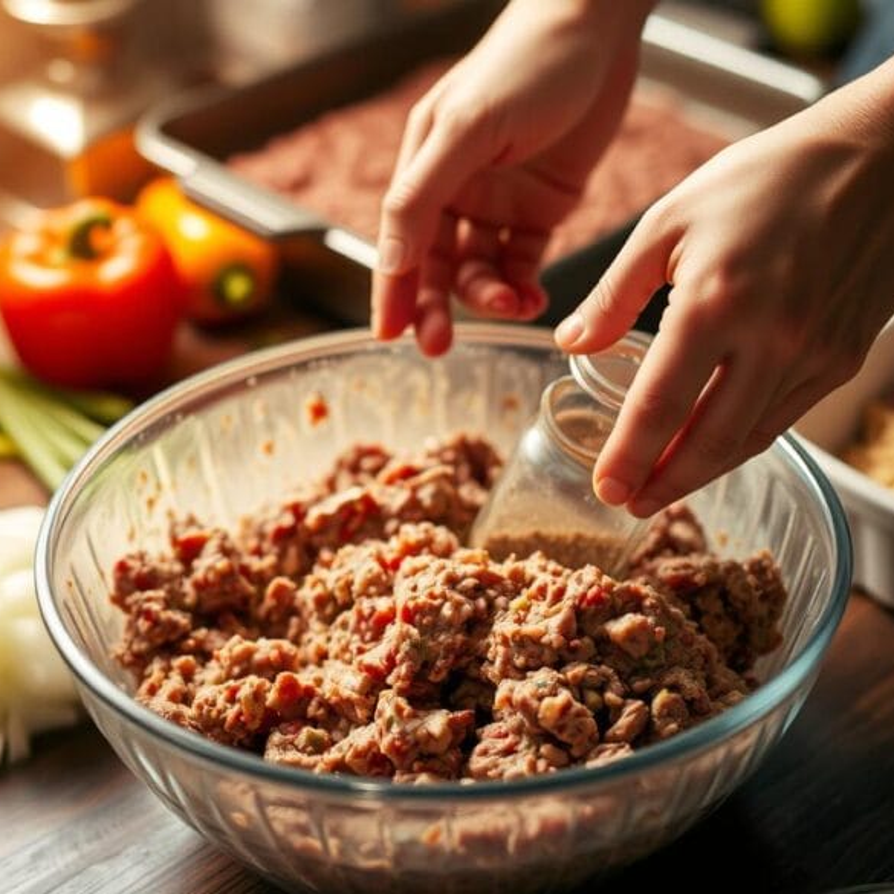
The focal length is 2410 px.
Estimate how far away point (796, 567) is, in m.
0.748
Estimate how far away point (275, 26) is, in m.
1.126
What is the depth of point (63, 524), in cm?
72.8
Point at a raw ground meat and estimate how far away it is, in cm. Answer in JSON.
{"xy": [431, 633], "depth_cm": 68.9}
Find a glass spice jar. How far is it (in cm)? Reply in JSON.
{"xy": [567, 469], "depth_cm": 72.4}
